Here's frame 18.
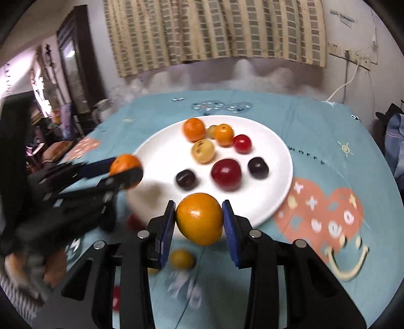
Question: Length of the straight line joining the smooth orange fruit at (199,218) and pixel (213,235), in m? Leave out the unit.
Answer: 0.017

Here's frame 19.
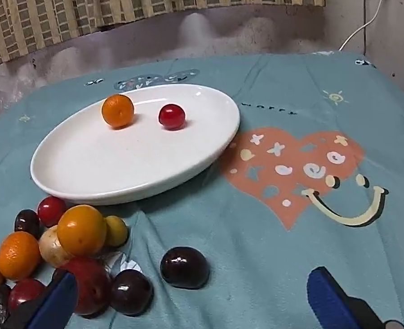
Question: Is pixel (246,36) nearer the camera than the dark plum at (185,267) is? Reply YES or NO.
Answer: NO

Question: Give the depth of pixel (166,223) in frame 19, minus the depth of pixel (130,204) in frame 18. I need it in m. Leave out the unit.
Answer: 0.046

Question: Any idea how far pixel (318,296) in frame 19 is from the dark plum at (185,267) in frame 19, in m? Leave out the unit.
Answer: 0.099

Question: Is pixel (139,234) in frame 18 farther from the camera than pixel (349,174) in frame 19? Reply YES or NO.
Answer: NO

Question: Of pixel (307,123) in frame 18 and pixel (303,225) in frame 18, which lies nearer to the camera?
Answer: pixel (303,225) in frame 18

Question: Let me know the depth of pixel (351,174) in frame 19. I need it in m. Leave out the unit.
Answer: 0.231

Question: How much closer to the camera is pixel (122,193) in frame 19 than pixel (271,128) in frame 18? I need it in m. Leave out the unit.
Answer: 0.080

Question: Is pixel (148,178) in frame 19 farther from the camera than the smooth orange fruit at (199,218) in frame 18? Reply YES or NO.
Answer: YES

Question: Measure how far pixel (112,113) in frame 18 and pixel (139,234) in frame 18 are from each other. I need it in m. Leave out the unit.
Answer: 1.069

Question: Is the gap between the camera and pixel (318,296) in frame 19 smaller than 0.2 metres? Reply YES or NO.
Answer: YES

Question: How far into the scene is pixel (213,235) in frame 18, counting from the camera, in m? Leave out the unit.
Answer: 0.104

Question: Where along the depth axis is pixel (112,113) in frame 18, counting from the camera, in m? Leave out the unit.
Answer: 0.894

